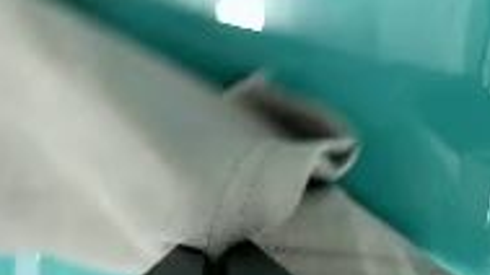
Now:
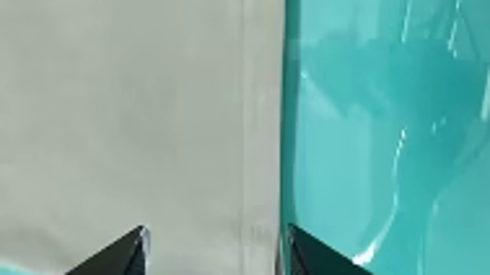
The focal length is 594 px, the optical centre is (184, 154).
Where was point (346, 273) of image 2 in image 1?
on the gripper
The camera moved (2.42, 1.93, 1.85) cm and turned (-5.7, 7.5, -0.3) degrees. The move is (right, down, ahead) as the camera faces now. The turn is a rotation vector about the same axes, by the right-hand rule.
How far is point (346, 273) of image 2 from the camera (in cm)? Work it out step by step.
In image 1: it moves with the camera, so can't triangulate
Depth ≈ 13.6 cm
